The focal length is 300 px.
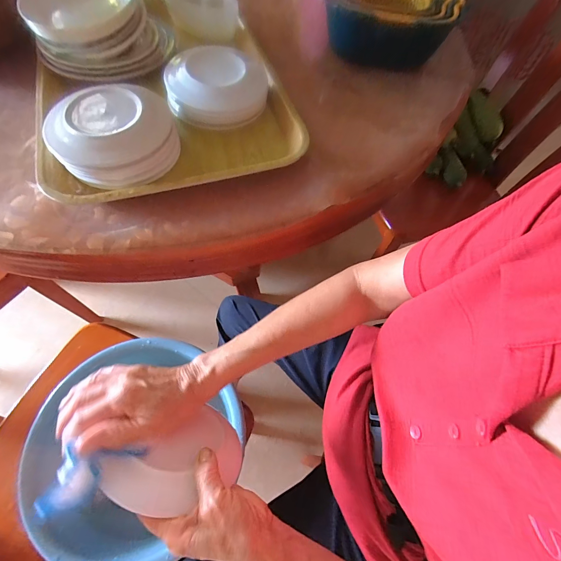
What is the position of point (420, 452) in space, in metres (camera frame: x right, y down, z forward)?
(0.129, 0.160, 0.273)

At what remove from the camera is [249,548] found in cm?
23.4

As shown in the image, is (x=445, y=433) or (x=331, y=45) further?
(x=331, y=45)

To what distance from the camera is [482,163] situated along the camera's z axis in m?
0.970

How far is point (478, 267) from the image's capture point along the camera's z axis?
23.8 centimetres

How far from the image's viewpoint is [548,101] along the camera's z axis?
2.800 ft

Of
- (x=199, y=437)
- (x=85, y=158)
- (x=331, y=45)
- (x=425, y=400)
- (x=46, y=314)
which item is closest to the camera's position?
(x=425, y=400)

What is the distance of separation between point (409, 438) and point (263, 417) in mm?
746

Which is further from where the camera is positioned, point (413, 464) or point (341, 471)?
point (341, 471)

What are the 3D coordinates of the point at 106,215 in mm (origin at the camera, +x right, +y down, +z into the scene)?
(-212, -78, 368)

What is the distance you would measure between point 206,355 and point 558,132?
1.112 m

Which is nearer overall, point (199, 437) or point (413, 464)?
point (413, 464)

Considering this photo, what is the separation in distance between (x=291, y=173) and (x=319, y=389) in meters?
0.388

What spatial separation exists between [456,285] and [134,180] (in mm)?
377

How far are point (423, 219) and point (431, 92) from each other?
536 millimetres

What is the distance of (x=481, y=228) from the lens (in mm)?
250

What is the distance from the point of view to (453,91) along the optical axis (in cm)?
62.2

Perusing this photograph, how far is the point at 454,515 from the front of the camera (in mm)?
230

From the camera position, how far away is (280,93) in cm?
47.2

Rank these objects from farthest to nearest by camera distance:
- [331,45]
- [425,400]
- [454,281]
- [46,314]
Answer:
[46,314] > [331,45] > [425,400] > [454,281]

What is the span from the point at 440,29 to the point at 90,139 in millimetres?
572

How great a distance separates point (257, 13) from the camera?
0.752 meters

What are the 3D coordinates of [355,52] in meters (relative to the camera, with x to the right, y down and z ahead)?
(0.134, -0.404, 0.544)
